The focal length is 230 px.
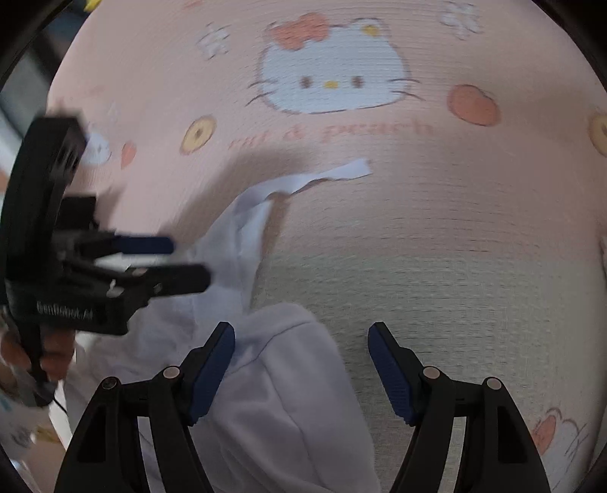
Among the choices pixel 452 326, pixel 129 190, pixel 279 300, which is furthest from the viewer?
pixel 129 190

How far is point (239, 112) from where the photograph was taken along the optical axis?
0.24 meters

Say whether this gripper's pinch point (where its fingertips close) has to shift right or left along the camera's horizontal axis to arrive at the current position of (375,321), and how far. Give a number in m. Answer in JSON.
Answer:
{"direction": "right", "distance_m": 0.039}

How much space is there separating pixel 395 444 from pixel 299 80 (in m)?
0.34

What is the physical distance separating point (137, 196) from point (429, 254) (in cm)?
37.4

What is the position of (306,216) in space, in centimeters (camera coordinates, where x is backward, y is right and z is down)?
(-16.5, 0.3, -3.1)

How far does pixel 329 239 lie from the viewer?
152mm

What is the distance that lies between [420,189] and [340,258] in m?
0.08

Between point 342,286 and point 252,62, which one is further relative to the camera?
point 252,62

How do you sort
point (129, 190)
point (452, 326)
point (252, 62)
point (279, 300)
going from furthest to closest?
1. point (129, 190)
2. point (252, 62)
3. point (279, 300)
4. point (452, 326)

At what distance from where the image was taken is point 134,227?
245 mm

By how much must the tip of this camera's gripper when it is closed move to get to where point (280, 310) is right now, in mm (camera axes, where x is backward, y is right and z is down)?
(-7, -15, -6)

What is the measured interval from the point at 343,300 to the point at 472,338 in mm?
80

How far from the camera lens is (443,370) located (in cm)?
9.7

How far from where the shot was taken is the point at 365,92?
204mm

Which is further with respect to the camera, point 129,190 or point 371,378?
point 129,190

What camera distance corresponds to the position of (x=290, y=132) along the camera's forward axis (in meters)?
0.22

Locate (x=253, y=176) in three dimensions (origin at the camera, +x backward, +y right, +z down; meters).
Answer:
(-0.205, -0.046, -0.078)

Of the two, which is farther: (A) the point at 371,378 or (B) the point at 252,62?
(B) the point at 252,62

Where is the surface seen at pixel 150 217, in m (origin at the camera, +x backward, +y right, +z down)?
(-0.240, -0.188, -0.052)

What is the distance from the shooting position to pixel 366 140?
0.604 feet

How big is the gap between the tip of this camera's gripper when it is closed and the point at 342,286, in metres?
0.03

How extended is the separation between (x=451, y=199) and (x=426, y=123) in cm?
9.8

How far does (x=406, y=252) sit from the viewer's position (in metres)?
0.13

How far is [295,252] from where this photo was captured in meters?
0.15

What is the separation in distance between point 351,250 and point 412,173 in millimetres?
80

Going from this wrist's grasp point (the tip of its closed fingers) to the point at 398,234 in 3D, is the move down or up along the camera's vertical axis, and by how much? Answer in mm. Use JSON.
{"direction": "up", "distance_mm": 52}
